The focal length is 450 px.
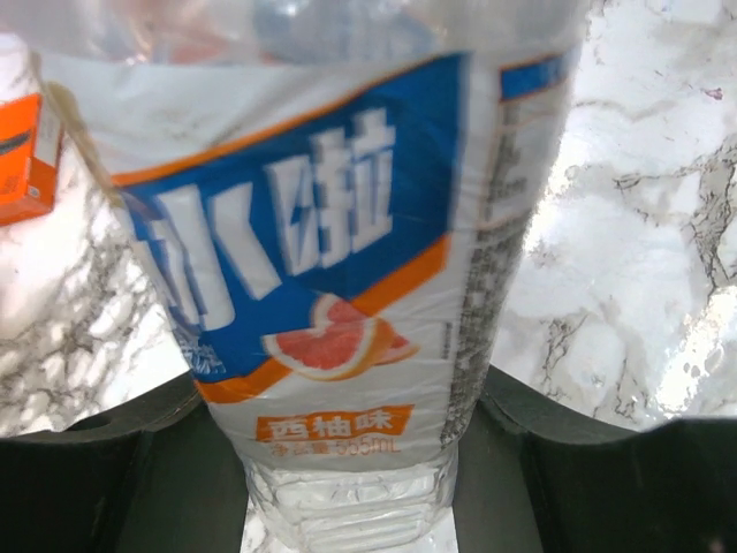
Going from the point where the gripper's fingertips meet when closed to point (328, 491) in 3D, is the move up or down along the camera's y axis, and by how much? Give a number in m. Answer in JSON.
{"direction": "down", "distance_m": 0.023}

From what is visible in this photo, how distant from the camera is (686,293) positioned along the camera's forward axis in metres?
0.223

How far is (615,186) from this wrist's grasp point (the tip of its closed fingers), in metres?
0.186

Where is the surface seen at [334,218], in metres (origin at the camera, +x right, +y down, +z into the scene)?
(-0.004, -0.006, 0.046)

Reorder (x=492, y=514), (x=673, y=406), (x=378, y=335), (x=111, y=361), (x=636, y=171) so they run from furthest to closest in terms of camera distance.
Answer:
(x=111, y=361) > (x=636, y=171) > (x=673, y=406) > (x=492, y=514) > (x=378, y=335)

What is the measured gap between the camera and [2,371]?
32.9 cm

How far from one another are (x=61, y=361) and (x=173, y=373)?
0.096 meters

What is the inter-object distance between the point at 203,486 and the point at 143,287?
261 millimetres

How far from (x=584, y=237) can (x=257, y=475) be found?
0.710 ft

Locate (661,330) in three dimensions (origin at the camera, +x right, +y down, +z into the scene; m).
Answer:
(0.144, 0.024, 0.222)

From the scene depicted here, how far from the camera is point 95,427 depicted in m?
0.072

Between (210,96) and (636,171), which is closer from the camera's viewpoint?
(210,96)

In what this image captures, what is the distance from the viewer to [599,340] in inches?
9.00

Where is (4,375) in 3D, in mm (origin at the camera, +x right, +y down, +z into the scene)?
(-270, 68, 327)

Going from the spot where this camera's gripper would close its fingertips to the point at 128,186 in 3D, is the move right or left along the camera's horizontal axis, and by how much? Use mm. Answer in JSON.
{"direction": "left", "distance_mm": 19}

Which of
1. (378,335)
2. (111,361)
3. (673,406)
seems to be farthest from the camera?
(111,361)

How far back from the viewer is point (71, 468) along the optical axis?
5.1cm

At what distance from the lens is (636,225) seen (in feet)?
0.782

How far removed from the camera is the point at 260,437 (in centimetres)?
7.5

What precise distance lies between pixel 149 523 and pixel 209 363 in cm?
2.9

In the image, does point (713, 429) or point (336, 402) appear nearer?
point (713, 429)

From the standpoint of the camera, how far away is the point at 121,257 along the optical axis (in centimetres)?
32.7

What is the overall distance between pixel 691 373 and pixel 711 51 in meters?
0.183

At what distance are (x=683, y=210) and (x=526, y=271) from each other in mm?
86

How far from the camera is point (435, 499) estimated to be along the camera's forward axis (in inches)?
4.12

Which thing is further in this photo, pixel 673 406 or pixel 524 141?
pixel 673 406

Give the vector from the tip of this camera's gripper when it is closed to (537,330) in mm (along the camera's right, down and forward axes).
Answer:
(94, 7, 89)
